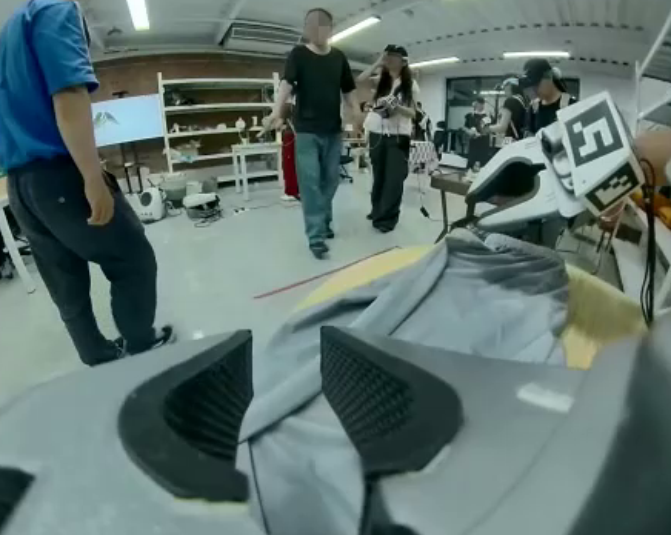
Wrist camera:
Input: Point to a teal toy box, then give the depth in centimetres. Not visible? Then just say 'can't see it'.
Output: can't see it
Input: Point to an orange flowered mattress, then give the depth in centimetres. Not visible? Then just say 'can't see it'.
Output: can't see it
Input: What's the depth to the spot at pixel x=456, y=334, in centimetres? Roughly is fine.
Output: 24 cm.
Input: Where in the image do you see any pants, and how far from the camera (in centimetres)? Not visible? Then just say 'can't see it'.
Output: x=473, y=308, 27 cm
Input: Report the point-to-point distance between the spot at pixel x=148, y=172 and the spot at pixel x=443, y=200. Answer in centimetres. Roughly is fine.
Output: 443 cm.
